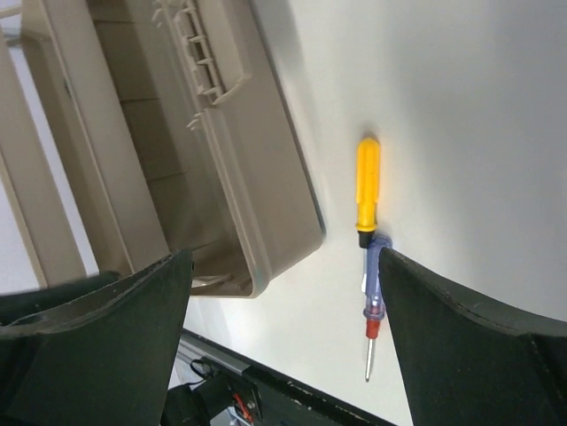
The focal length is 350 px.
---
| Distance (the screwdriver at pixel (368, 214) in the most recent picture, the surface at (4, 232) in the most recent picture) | 75cm |
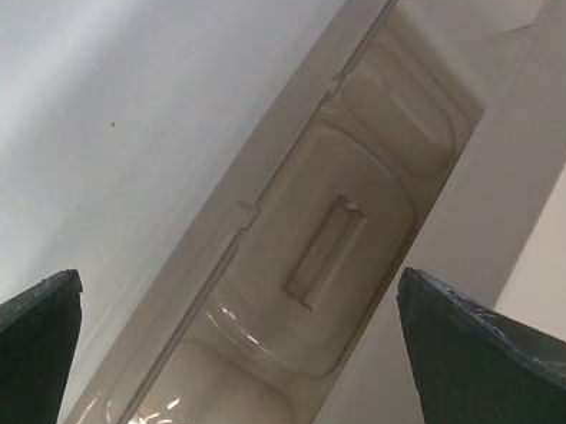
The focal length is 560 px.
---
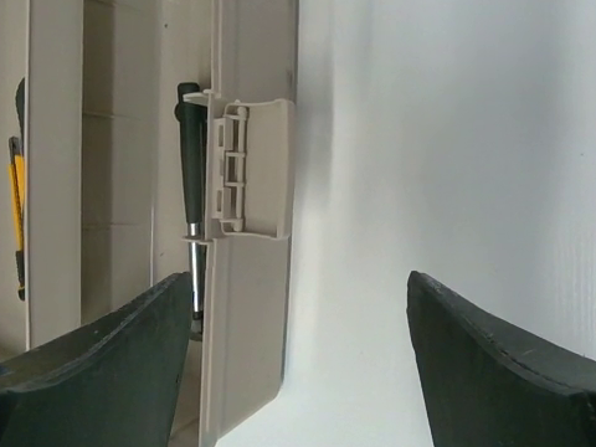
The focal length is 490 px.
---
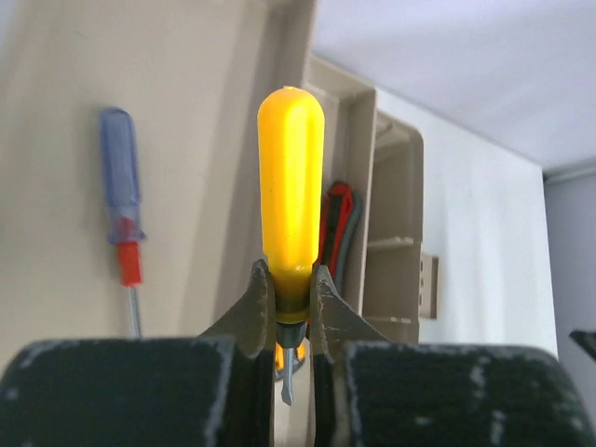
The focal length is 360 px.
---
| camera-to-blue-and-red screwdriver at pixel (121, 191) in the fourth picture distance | 22cm |
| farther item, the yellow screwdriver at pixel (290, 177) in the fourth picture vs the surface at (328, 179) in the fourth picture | The surface at (328, 179) in the fourth picture |
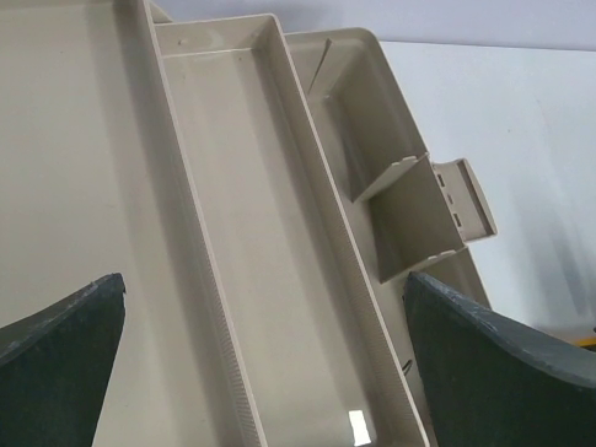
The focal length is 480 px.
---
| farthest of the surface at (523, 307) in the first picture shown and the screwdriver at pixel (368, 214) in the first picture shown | The screwdriver at pixel (368, 214) in the first picture shown |
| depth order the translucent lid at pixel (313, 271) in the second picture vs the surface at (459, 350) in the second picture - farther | The translucent lid at pixel (313, 271) in the second picture |
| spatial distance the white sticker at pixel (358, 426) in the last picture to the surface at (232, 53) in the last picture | 34cm |
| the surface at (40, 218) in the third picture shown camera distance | 32cm |
